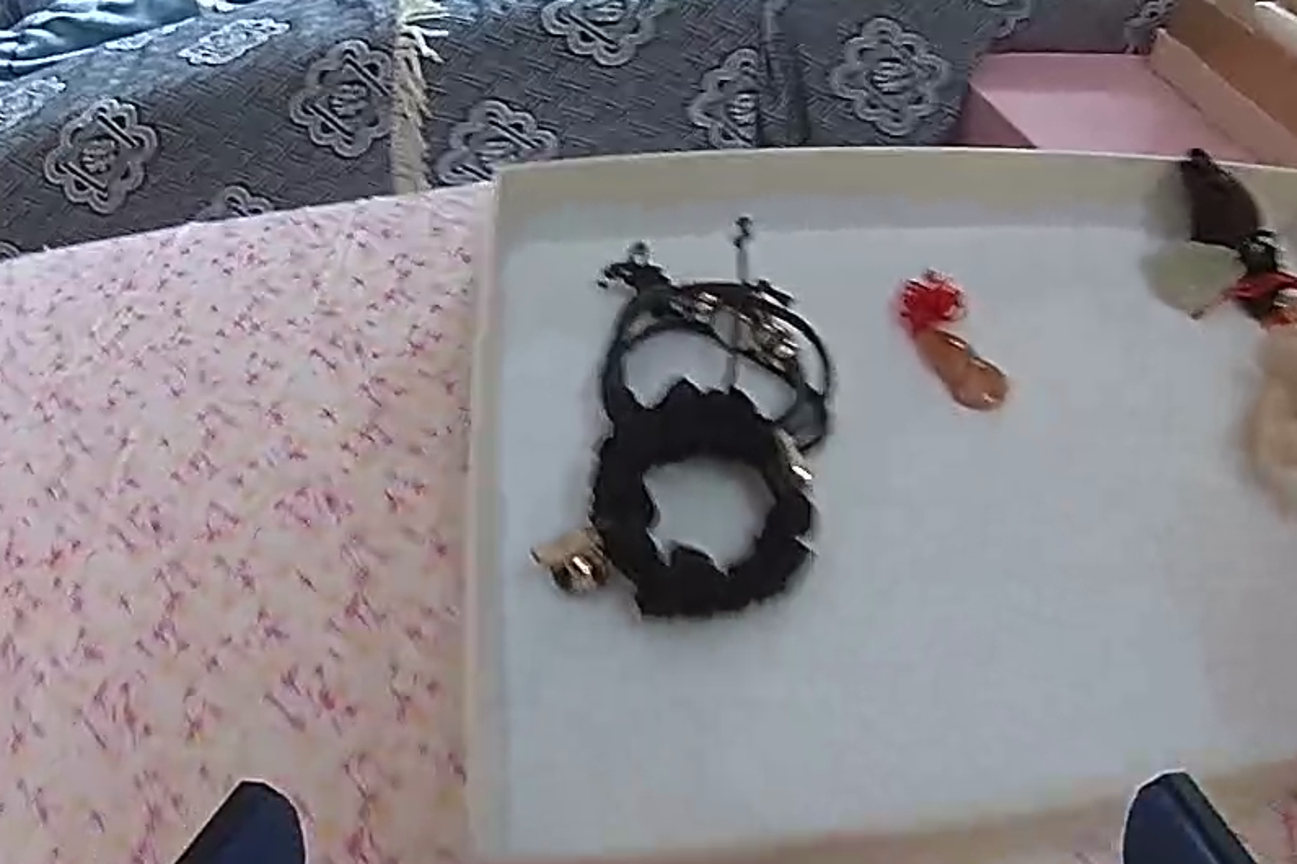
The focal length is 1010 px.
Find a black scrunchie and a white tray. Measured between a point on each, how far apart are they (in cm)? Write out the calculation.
Black scrunchie: pixel (693, 423), depth ≈ 26.0 cm
White tray: pixel (1055, 599), depth ≈ 25.4 cm
Gap across the image ≈ 10.6 cm
Depth gap = 26.0 - 25.4 = 0.6 cm
Total distance = √(gap across the image² + depth gap²) = √(10.6² + 0.6²) = 10.6 cm
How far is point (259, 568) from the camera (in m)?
0.258
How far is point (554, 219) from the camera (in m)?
0.336
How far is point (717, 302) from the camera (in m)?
0.303
